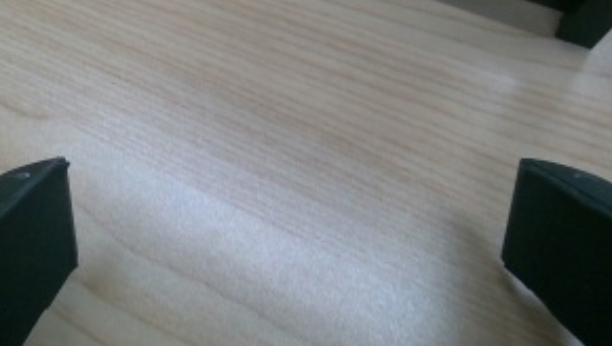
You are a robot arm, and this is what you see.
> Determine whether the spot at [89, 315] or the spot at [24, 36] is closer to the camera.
spot at [89, 315]
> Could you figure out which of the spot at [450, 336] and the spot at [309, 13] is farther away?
spot at [309, 13]
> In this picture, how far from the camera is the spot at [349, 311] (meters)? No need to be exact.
0.10
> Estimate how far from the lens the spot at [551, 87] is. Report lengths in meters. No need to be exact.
0.13
